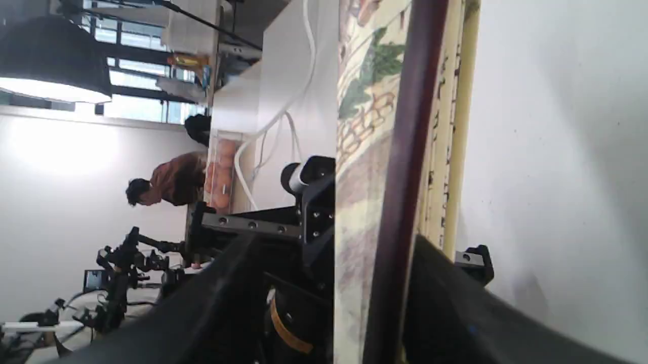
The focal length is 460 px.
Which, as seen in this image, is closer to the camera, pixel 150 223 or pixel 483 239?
pixel 483 239

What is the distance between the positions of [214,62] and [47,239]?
1.71 m

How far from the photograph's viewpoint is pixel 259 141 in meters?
1.03

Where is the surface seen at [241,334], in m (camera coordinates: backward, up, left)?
(-0.095, -0.037, 0.018)

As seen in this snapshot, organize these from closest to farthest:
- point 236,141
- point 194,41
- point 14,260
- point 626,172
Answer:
point 626,172 → point 236,141 → point 194,41 → point 14,260

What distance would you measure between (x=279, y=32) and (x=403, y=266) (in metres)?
0.90

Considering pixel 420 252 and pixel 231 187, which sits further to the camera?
pixel 231 187

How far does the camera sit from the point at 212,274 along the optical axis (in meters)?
0.09

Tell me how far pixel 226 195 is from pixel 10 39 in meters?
2.55

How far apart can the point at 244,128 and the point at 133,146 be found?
2.44m

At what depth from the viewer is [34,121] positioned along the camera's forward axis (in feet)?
10.64

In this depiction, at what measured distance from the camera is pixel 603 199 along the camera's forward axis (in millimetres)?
225

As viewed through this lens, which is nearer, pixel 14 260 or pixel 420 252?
pixel 420 252

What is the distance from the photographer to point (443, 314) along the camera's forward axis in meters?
0.08

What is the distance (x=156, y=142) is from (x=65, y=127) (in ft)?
2.01

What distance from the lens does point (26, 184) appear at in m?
3.13

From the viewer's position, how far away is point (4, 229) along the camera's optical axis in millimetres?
3031

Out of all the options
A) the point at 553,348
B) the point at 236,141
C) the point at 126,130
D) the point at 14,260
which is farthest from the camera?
the point at 126,130

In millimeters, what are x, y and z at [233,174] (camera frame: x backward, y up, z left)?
(-1402, -54, 290)

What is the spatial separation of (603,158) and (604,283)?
0.195 ft

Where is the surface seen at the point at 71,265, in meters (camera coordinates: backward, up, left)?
(-3.097, -0.723, 1.716)

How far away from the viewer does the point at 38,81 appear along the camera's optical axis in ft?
9.80

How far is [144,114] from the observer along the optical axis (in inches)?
148.32
